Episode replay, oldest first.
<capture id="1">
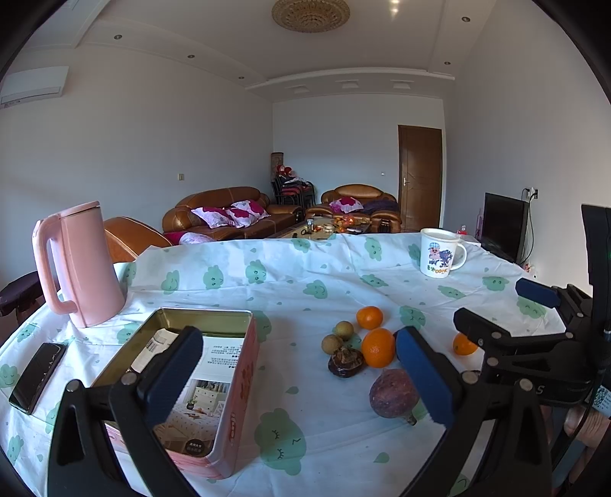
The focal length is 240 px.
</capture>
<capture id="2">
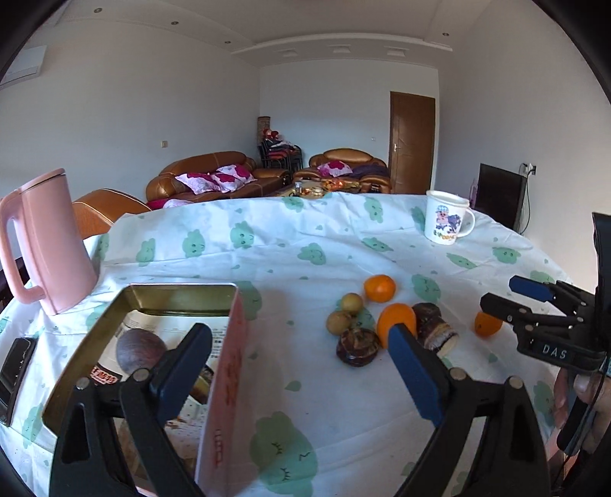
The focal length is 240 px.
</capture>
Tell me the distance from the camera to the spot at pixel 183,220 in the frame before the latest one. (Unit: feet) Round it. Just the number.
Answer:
8
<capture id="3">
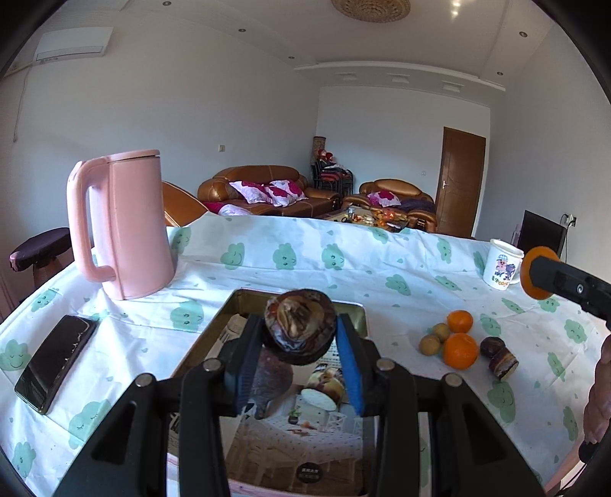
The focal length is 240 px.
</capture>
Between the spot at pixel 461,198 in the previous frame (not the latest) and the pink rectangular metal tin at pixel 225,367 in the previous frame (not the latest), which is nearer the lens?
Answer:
pink rectangular metal tin at pixel 225,367 in the previous frame (not the latest)
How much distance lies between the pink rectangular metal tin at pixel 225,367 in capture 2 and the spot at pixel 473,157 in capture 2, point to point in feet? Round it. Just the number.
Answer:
11
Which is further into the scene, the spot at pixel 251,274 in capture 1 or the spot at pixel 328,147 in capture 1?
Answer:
spot at pixel 328,147 in capture 1
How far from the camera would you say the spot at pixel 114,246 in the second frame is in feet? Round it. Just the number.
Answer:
1
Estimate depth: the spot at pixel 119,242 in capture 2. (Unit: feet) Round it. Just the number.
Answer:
1
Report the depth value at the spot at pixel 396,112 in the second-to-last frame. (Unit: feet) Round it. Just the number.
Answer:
11
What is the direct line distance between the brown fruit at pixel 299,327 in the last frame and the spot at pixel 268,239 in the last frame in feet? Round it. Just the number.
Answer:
1
